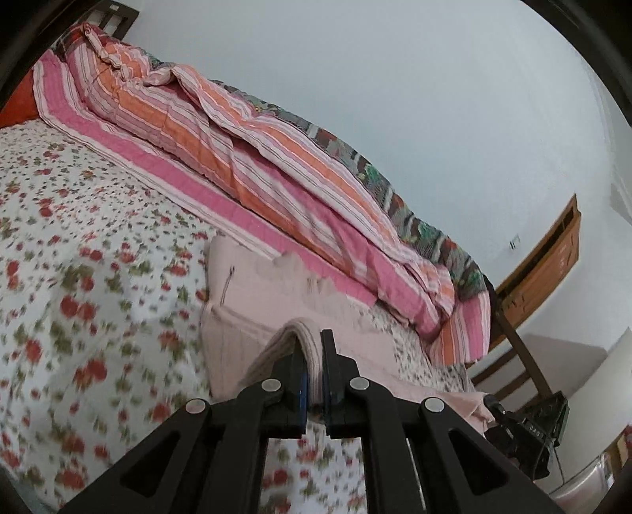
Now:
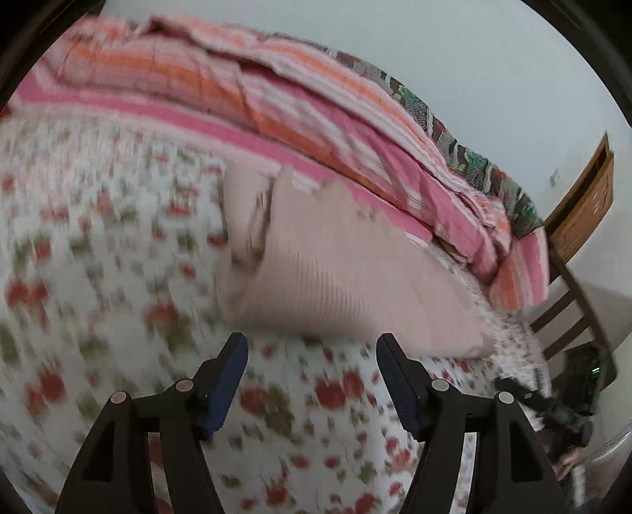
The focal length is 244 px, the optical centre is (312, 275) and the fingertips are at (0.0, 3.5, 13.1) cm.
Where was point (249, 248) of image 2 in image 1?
[220, 304]
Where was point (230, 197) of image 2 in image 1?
[213, 264]
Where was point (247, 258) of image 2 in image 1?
[219, 312]
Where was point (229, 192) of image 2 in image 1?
[213, 260]
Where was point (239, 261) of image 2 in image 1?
[215, 312]
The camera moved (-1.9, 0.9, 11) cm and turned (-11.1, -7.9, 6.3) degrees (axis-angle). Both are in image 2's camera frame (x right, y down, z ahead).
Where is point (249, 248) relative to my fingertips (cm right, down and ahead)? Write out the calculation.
Match in image 1: (220, 304)
Lens distortion: too large to triangulate
Depth: about 18.0 cm
Right of the camera: about -4.8 cm
Down from the camera: about -2.1 cm
Offset = (right, down, depth) - fingertips = (-4.8, -2.1, 18.0) - (0.0, 3.5, 13.1) = (-4.8, -5.6, 4.9) cm
Between the fingers? no
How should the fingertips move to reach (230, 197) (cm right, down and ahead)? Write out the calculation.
Match in image 1: (213, 264)
Lens distortion: too large to triangulate
Depth: about 21.1 cm
Right of the camera: about -7.6 cm
Down from the camera: about -7.3 cm
Offset = (right, down, depth) - fingertips = (-7.6, -7.3, 21.1) - (0.0, 3.5, 13.1) = (-7.6, -10.8, 8.0) cm
Between the fingers? no
